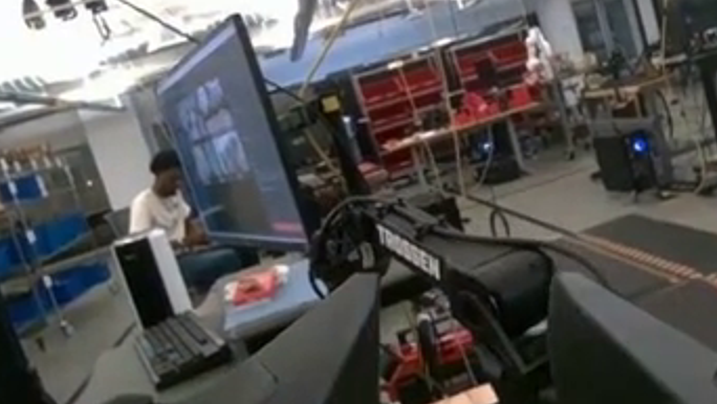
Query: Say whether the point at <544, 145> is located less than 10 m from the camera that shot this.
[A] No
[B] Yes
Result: B
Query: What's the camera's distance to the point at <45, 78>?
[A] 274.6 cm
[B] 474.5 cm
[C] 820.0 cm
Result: B
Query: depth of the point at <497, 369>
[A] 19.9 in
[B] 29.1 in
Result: A
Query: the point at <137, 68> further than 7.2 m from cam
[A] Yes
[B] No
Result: B
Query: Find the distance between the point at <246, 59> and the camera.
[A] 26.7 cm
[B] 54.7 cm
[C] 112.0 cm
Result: C
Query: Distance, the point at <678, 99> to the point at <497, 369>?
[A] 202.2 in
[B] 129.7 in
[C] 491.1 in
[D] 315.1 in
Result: A
